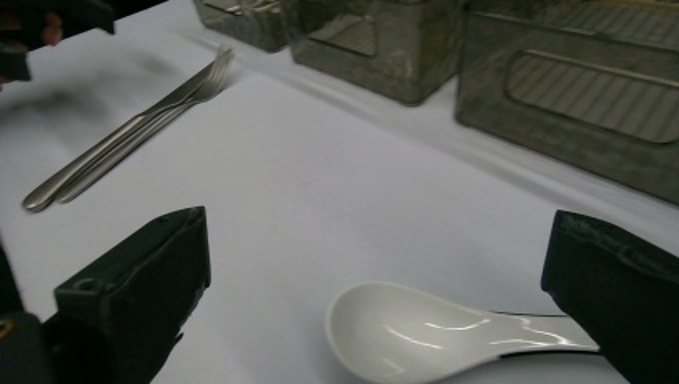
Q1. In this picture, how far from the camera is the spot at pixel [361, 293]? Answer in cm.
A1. 15.1 centimeters

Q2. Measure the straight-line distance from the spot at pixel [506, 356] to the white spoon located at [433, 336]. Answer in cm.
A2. 3.0 centimeters

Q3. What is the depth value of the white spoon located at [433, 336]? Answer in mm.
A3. 139 millimeters

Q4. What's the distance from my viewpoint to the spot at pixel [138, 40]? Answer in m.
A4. 0.445 meters

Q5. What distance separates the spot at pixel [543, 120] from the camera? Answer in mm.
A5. 197 millimeters

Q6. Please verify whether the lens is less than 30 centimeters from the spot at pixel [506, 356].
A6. yep

